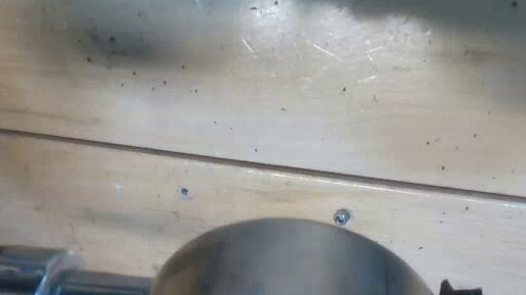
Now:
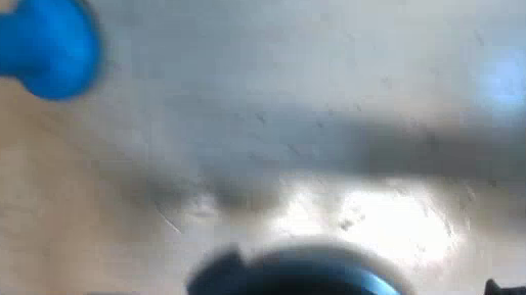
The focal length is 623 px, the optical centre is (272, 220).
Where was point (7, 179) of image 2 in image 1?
out of view
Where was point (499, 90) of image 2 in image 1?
out of view
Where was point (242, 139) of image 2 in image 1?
out of view
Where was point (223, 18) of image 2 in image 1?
out of view
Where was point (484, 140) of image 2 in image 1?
out of view
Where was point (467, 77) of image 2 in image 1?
out of view
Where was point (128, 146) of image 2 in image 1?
out of view
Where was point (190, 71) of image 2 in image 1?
out of view
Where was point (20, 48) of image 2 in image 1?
out of view
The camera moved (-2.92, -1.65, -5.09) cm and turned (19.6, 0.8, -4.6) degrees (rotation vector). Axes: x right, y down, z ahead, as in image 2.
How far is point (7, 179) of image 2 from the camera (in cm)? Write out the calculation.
In image 1: out of view, so can't triangulate
Depth ≈ 33.3 cm
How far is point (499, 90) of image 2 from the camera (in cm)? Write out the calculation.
In image 1: out of view, so can't triangulate
Depth ≈ 21.5 cm
